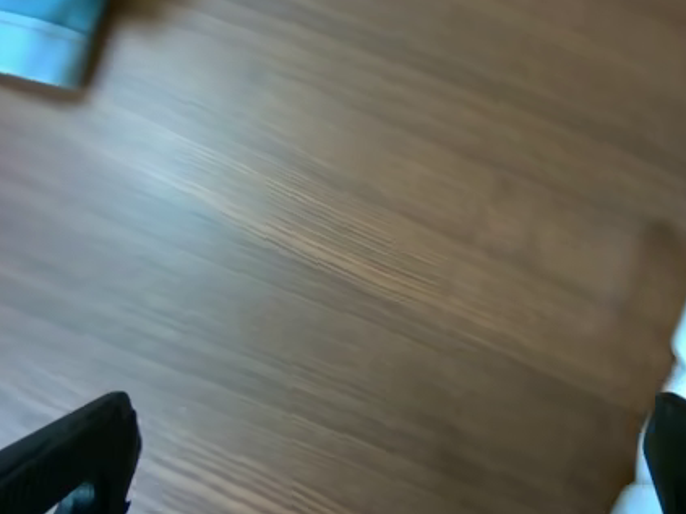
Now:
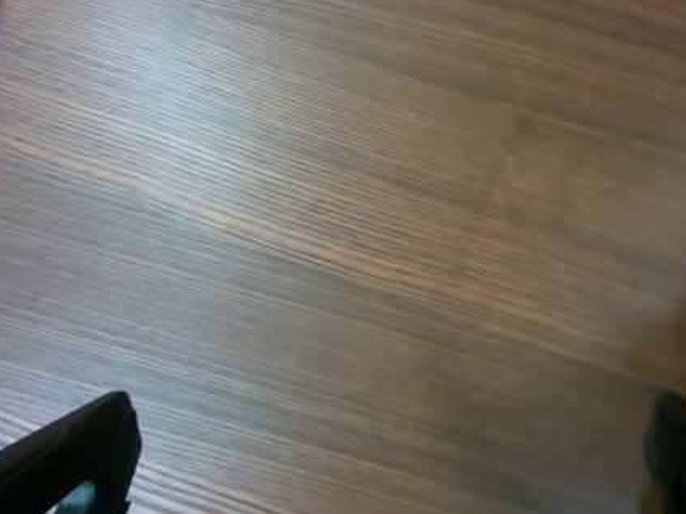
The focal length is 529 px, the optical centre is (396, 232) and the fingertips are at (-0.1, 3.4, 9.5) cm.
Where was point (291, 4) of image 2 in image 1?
[339, 75]
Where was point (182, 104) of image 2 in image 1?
[245, 138]
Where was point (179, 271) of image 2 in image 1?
[223, 268]
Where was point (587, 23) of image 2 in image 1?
[556, 117]
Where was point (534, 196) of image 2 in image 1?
[508, 238]
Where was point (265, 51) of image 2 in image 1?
[314, 106]
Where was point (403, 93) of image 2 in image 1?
[418, 150]
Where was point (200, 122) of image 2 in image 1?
[258, 153]
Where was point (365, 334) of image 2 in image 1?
[368, 333]
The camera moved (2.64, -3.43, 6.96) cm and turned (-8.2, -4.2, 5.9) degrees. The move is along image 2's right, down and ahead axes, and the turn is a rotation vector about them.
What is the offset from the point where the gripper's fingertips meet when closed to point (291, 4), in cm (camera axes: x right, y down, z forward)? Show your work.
Same point in image 1: (339, 75)
Lens distortion: small
Corrected for the turn = (339, 75) rotated by (8.2, 4.2, -5.9) degrees = (355, -5)
Parallax in x = 355 - 291 = 64 px
Pixels from centre = 355 - 396 = -41 px
Depth = (focal length * move right - pixels from centre * move ahead) / parallax = (529 * 2.64 - (-41) * 6.96) / 64 = (1396.56 - (-285.36)) / 64 = 1681.92 / 64 = 26.3 cm
Right of the camera = (x - centre x) * depth / focal length = (291 - 396) * 26.3 / 529 = -5.2 cm
Down from the camera = (y - centre y) * depth / focal length = (4 - 232) * 26.3 / 529 = -11.3 cm
From the fingertips = (right, down, depth) - fingertips = (-5.2, -11.3, 26.3) - (-0.1, 3.4, 9.5) = (-5.1, -14.7, 16.8) cm
Between the fingers? no
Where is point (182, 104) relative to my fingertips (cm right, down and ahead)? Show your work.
Same point in image 1: (245, 138)
Lens distortion: small
Corrected for the turn = (245, 138) rotated by (8.2, 4.2, -5.9) degrees = (269, 75)
Parallax in x = 269 - 182 = 87 px
Pixels from centre = 269 - 396 = -127 px
Depth = (focal length * move right - pixels from centre * move ahead) / parallax = (529 * 2.64 - (-127) * 6.96) / 87 = (1396.56 - (-883.92)) / 87 = 2280.48 / 87 = 26.2 cm
Right of the camera = (x - centre x) * depth / focal length = (182 - 396) * 26.2 / 529 = -10.6 cm
Down from the camera = (y - centre y) * depth / focal length = (104 - 232) * 26.2 / 529 = -6.3 cm
From the fingertips = (right, down, depth) - fingertips = (-10.6, -6.3, 26.2) - (-0.1, 3.4, 9.5) = (-10.5, -9.7, 16.7) cm
Between the fingers? no
